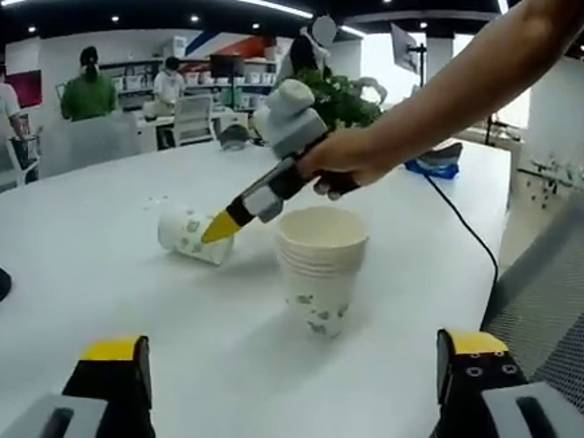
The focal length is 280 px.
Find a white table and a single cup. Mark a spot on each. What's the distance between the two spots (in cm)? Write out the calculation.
White table: at (125, 285), depth ≈ 30.1 cm
Single cup: at (192, 235), depth ≈ 33.6 cm
Offset across the image ≈ 10.7 cm
Depth offset = 33.6 − 30.1 = 3.5 cm
Straight-line distance = √(offset across the image² + depth offset²) = √(10.7² + 3.5²) = 11.3 cm
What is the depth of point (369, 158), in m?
0.29
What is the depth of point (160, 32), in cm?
419.0
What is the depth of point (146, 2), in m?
3.25
